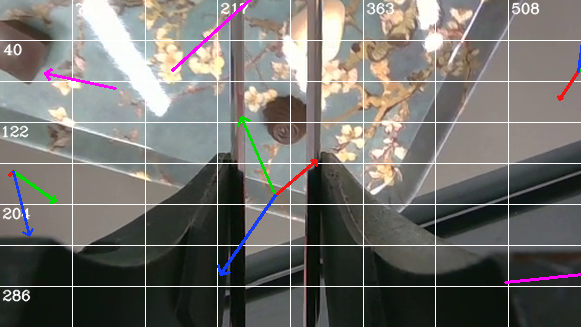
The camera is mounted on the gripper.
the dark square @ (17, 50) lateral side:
Left.
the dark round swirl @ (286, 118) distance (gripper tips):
11.3 cm.
